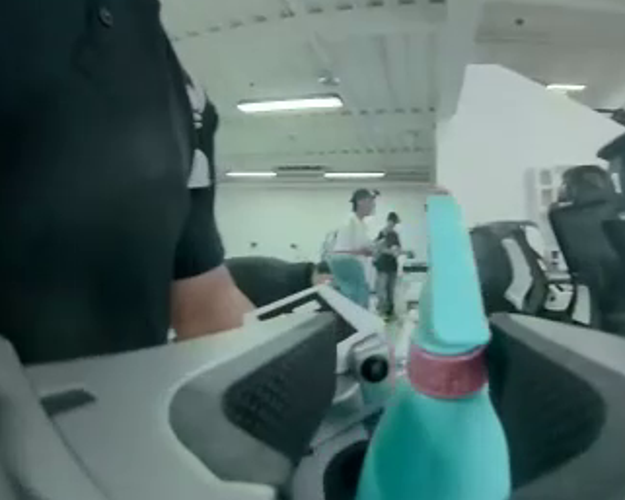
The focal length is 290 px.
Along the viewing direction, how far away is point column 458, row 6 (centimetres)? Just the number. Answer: 126.9
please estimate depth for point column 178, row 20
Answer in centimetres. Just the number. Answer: 210.8
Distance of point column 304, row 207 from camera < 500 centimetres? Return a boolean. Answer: False
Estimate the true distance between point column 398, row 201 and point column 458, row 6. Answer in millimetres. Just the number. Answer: 4079
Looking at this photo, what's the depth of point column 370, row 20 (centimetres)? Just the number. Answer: 168.5
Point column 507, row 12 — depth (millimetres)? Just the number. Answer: 3196
